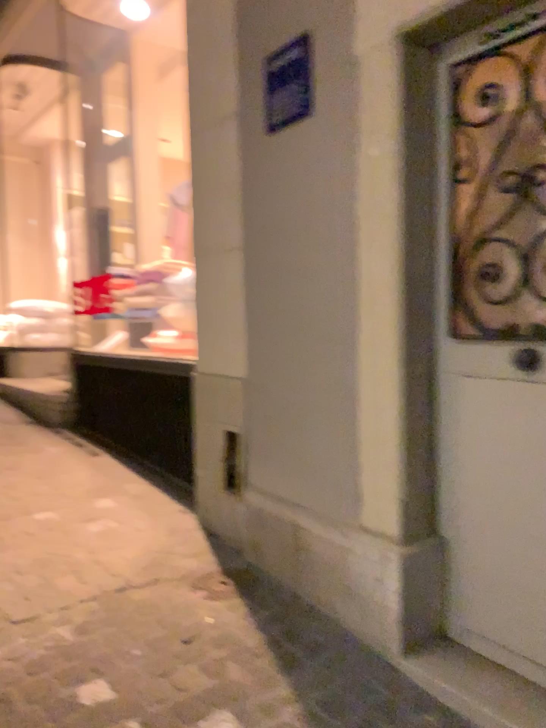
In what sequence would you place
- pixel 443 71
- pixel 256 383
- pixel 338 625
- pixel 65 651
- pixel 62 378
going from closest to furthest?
1. pixel 443 71
2. pixel 65 651
3. pixel 338 625
4. pixel 256 383
5. pixel 62 378

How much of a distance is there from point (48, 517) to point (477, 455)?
1949mm

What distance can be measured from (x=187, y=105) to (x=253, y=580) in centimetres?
195

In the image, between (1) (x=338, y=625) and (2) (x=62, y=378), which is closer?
(1) (x=338, y=625)

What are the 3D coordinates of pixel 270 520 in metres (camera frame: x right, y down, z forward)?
(-0.01, 0.62, 2.30)

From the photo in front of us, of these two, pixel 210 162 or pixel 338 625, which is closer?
pixel 338 625

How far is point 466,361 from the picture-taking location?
1.76 m

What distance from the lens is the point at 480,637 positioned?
1.77 m

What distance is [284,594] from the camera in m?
2.21

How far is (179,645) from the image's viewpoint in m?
1.88

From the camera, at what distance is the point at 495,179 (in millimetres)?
1637

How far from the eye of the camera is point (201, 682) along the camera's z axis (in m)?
1.72

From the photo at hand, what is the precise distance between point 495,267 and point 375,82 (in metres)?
0.67

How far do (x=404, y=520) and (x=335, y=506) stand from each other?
271 millimetres

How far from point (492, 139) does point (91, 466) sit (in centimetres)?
271

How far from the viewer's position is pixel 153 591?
7.21 feet

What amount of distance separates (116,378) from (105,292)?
2.08ft

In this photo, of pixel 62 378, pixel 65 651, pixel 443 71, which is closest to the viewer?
pixel 443 71

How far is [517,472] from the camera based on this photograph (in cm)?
168

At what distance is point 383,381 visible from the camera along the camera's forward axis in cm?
192

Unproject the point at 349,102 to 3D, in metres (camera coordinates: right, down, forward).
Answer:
(0.25, -0.82, 1.97)

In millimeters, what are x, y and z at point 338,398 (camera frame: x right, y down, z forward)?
(224, 141, 2047)
